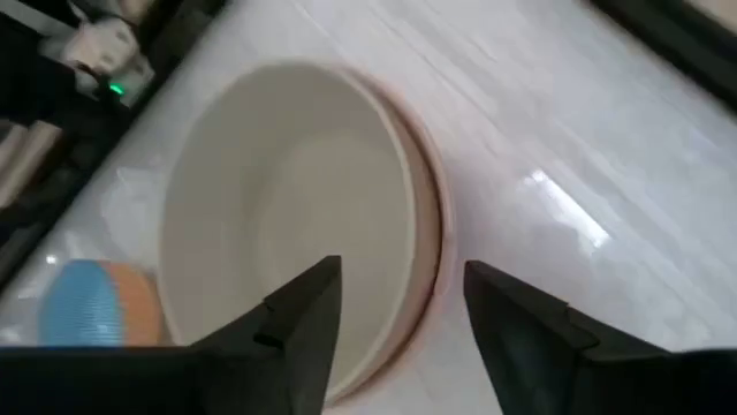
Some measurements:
The cream-white bowl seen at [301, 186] sits on which side of the fingers, left or right? left
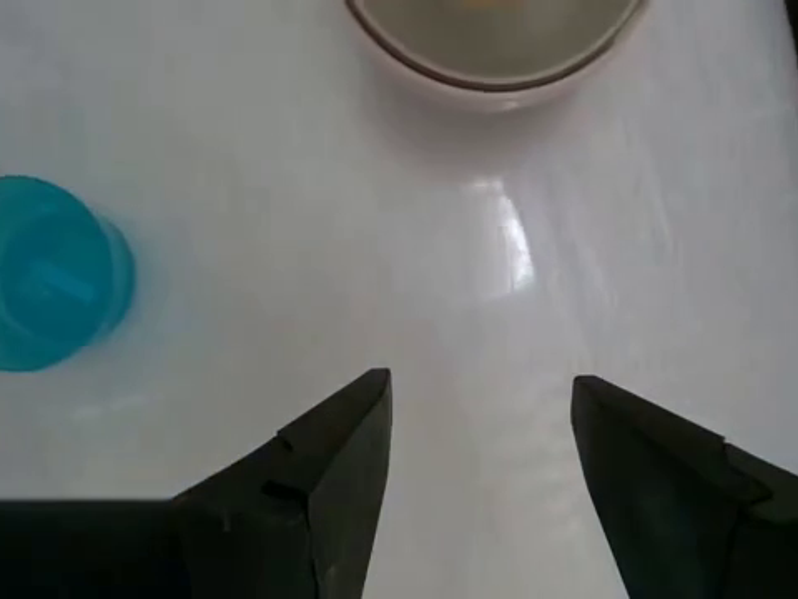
The cream-white bowl seen at [491, 55] sits on which side of the fingers, left or right? right
